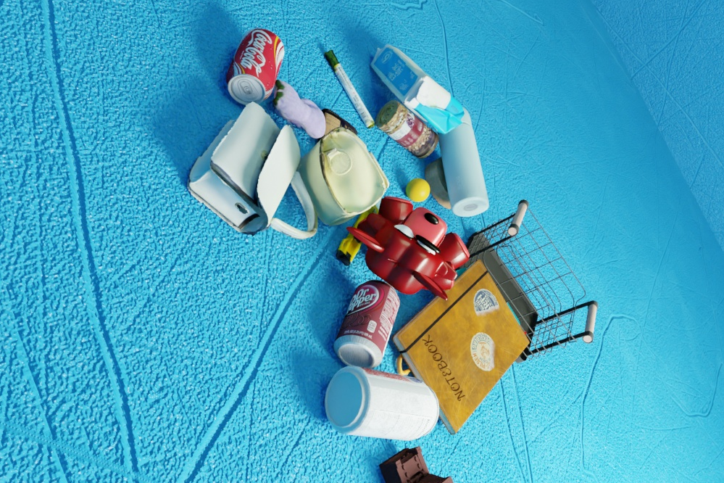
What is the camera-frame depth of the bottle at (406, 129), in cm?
115.4
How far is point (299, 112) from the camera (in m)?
0.95
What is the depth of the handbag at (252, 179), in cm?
83.7
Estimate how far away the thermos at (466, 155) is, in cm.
117.9
